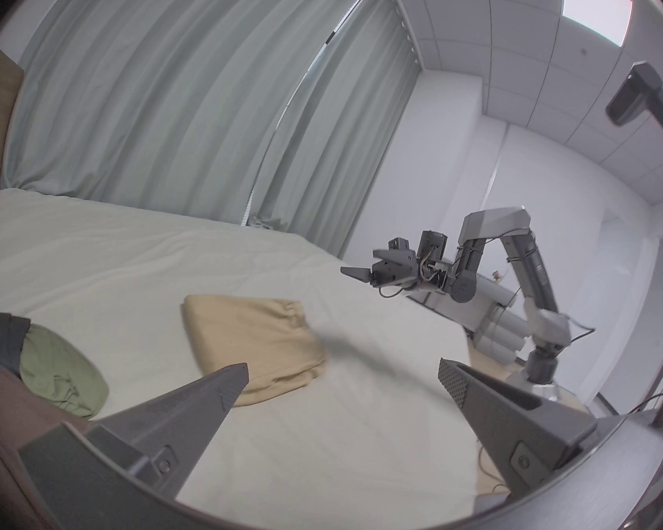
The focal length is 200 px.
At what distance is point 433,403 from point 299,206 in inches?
66.08

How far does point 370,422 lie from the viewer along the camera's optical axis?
293 millimetres

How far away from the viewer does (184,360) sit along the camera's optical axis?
26.0cm

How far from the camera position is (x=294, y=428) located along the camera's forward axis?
0.243 meters

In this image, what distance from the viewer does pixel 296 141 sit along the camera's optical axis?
1.286 m

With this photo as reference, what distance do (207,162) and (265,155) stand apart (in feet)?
1.236

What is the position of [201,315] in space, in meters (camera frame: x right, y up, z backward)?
(-0.239, -0.092, -0.333)

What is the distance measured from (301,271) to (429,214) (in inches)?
67.51

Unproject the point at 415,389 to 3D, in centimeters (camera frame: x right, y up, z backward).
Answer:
(19.4, -29.3, -41.0)

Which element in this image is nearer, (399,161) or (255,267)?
(255,267)

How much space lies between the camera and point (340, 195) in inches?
76.37

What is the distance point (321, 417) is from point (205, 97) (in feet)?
4.305

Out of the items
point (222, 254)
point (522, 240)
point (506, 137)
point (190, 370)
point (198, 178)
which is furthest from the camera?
point (506, 137)

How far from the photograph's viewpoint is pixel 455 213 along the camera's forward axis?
2367 millimetres

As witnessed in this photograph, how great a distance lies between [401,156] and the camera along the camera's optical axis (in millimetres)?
2070

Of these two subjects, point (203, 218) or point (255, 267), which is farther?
point (203, 218)

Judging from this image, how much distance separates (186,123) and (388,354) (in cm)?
129.6

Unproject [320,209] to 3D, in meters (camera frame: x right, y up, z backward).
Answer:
(-0.102, 0.519, -1.882)

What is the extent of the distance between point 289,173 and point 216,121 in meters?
0.610

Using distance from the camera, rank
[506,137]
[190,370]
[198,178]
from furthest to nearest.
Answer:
[506,137]
[198,178]
[190,370]

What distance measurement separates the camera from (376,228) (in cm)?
224.9

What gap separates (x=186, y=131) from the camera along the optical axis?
2.519 feet

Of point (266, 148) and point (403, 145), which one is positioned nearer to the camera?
point (266, 148)
